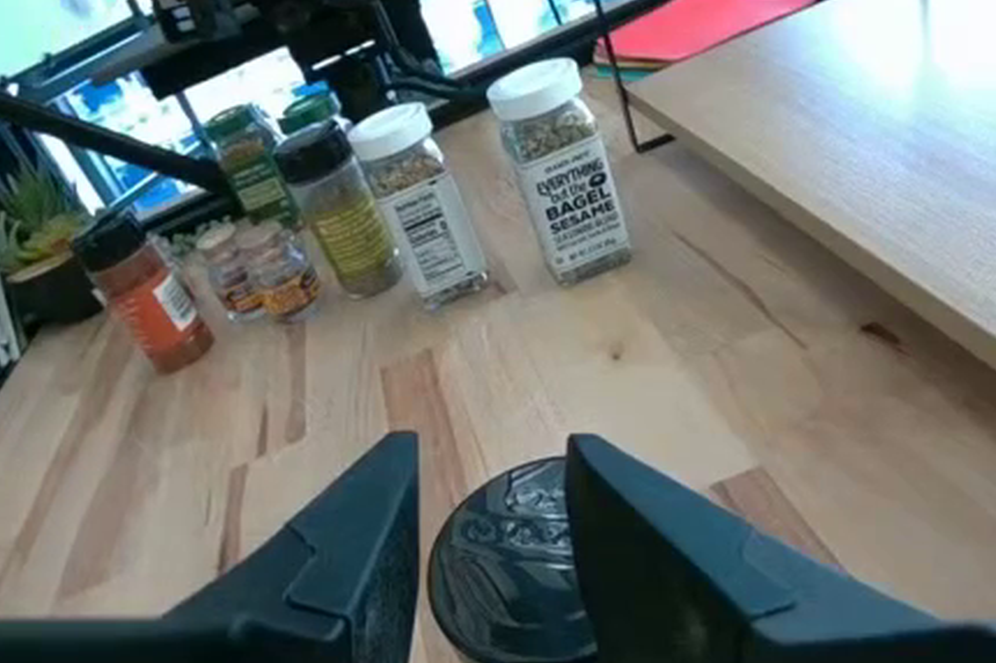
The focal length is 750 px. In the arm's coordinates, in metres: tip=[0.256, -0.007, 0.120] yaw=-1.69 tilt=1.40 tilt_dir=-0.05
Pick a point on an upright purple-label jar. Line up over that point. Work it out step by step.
Upright purple-label jar: pixel (517, 576)
Spot straight below the gripper: (544, 571)
Gap right in the image ≈ -0.004 m
Gap up in the image ≈ 0.001 m
Image right, in the arm's axes = (cos(yaw), sin(yaw)) = (cos(-1.69), sin(-1.69)) = (-0.119, -0.993)
Image up, in the arm's axes = (-sin(yaw), cos(yaw)) = (0.993, -0.119)
Move = gap right × image right + gap up × image up = -0.004 × (-0.119, -0.993) + 0.001 × (0.993, -0.119) = (0.001, 0.004) m
Target = tip + move = (0.256, -0.007) + (0.001, 0.004) = (0.257, -0.003) m
Distance to move = √(0.001² + 0.004²) = 0.004 m
Already lined up (within 0.02 m)? 0.004 < 0.02, so yes
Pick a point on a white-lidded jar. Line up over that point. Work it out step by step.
White-lidded jar: pixel (575, 181)
Spot straight below the gripper: (544, 571)
Gap right in the image ≈ 0.040 m
Gap up in the image ≈ 0.275 m
Image right, in the arm's axes = (cos(yaw), sin(yaw)) = (cos(-1.69), sin(-1.69)) = (-0.119, -0.993)
Image up, in the arm's axes = (-sin(yaw), cos(yaw)) = (0.993, -0.119)
Move = gap right × image right + gap up × image up = 0.040 × (-0.119, -0.993) + 0.275 × (0.993, -0.119) = (0.268, -0.072) m
Target = tip + move = (0.256, -0.007) + (0.268, -0.072) = (0.524, -0.079) m
Distance to move = √(0.268² + (-0.072)²) = 0.278 m
Already lined up (within 0.02 m)? 0.278 ≥ 0.02, so no
